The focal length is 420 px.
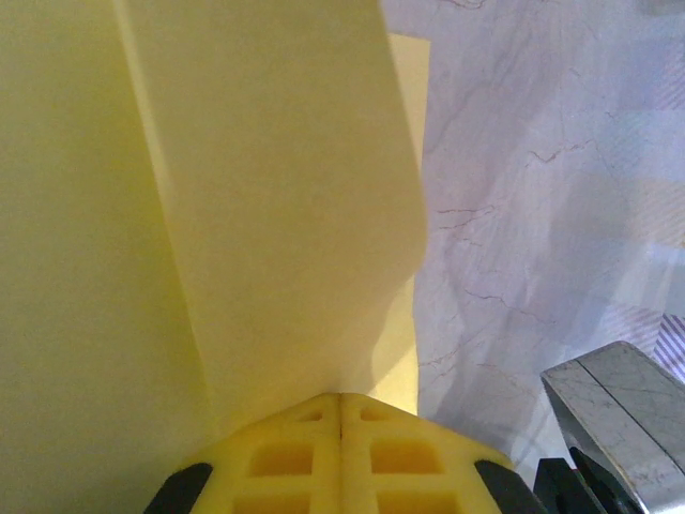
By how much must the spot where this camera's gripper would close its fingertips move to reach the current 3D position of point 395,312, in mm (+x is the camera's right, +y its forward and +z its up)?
(14, 10, 22)

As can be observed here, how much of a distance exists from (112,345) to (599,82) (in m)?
0.20

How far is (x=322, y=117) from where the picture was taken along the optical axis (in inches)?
2.93

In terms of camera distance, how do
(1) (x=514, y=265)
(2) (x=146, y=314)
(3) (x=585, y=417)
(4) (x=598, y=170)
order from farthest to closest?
1. (4) (x=598, y=170)
2. (1) (x=514, y=265)
3. (3) (x=585, y=417)
4. (2) (x=146, y=314)

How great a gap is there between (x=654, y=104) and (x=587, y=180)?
113 mm

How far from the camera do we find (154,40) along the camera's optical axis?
0.175ft

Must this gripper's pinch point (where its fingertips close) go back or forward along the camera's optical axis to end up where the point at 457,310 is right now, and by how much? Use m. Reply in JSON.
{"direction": "forward", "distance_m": 0.034}

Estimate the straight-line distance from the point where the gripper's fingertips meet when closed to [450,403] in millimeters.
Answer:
58

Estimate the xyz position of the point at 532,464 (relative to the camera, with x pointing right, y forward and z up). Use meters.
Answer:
(0.106, 0.224, -0.111)

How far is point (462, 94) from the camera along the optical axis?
4.13 inches

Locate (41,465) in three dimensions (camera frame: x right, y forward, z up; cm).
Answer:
(-3.9, 5.5, -2.7)

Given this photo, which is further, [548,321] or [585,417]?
[548,321]

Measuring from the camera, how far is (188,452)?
0.07 meters

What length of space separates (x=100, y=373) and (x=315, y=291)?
3.9 centimetres

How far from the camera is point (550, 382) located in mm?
105

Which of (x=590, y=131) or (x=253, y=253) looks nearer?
(x=253, y=253)

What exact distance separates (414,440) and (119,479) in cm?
4.7

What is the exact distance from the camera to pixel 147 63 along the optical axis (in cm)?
5.3

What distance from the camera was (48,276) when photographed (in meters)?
0.05

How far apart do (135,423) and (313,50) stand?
6.6cm

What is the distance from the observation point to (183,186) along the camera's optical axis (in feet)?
0.20

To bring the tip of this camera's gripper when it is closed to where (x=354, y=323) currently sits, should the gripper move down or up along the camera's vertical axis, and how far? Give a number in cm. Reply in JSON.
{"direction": "up", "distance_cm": 2.1}

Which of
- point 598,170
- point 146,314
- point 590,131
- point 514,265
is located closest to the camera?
point 146,314

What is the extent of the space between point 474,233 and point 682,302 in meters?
0.59

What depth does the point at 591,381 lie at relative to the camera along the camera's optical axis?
99 mm

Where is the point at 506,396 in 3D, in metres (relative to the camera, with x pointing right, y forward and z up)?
(0.071, 0.173, -0.057)

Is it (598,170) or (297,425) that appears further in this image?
(598,170)
